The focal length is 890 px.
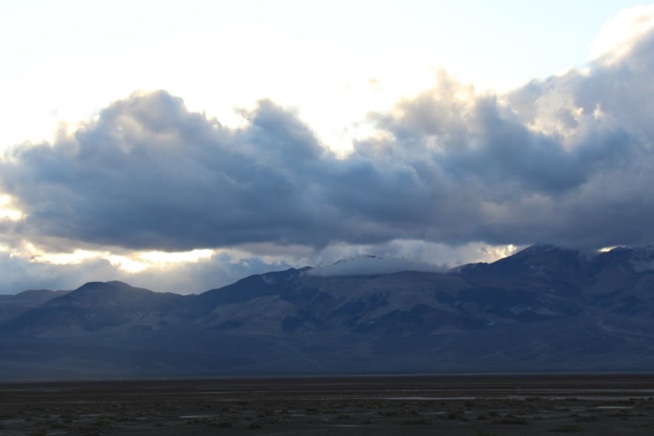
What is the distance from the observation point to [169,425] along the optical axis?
5983 centimetres

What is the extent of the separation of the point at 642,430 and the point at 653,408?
2587 centimetres

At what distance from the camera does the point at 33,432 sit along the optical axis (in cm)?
5451

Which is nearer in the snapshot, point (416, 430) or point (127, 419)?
point (416, 430)

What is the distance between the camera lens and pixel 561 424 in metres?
57.1

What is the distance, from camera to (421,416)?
210 feet

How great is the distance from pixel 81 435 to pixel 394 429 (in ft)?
60.8

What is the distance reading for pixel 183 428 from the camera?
57.0 metres

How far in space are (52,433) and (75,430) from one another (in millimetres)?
1904

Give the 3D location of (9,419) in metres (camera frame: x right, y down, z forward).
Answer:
(-24.48, 15.59, 68.19)

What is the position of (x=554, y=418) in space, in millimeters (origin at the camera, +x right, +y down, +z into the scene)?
(16134, 14282, 62694)

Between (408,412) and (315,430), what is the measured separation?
16502mm

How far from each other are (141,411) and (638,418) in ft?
135

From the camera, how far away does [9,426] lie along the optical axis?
60.9 meters

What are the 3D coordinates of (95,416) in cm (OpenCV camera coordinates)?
(-1850, 1591, 7068)

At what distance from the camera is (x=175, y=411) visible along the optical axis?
7698cm

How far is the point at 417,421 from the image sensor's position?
58.7m

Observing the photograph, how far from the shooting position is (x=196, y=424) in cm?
5993

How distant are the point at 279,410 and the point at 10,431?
25.2 meters
